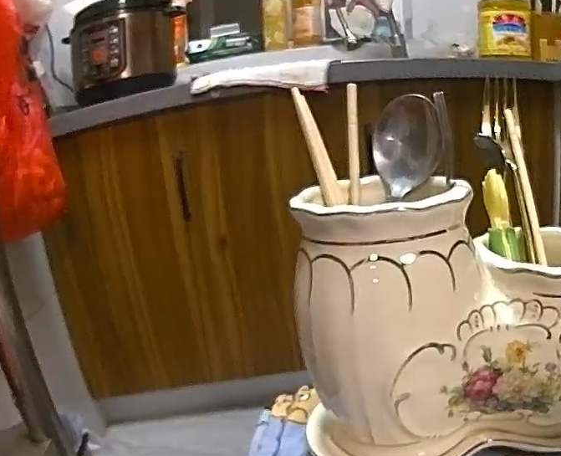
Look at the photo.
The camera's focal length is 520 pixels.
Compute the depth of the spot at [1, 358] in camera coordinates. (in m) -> 0.412 m or so.
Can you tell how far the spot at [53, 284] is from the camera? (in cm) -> Its depth is about 117.3 cm.
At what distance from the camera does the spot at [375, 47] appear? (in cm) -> The depth is 144.3 cm.
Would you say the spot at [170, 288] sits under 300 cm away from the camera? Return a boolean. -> True
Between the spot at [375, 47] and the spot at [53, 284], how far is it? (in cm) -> Estimated: 106.4 cm.
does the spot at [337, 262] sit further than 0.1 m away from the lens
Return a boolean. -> True
